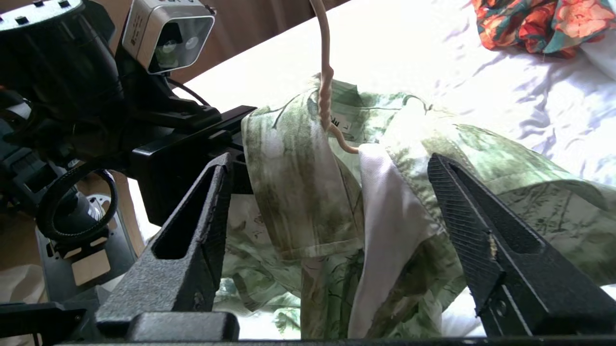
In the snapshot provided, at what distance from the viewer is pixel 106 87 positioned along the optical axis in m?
0.219

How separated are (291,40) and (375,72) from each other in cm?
25.6

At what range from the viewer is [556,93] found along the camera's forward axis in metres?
0.662

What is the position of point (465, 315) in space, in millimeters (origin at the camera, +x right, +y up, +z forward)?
(242, -220, 474)

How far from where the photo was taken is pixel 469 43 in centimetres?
76.8

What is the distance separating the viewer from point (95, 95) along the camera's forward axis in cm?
21.8

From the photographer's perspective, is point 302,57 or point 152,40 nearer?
point 152,40

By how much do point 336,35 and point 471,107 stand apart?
40.0 centimetres

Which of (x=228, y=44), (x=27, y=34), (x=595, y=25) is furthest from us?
(x=228, y=44)

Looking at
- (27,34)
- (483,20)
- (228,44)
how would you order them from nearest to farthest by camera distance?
(27,34) < (483,20) < (228,44)

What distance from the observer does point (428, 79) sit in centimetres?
73.2

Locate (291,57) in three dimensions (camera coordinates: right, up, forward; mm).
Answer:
(-45, 305, 818)

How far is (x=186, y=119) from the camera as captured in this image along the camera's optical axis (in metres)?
0.208

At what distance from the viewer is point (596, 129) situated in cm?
60.5

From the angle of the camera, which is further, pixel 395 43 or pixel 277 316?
pixel 395 43

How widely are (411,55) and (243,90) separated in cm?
43.2

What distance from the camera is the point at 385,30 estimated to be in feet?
2.716

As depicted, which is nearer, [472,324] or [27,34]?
[27,34]

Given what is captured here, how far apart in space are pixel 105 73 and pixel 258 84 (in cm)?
59.4

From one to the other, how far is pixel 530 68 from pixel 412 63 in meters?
0.262

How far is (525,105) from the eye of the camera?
655 mm

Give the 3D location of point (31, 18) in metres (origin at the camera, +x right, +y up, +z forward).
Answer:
(-0.171, 0.095, 0.189)

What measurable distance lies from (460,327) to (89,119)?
536 millimetres
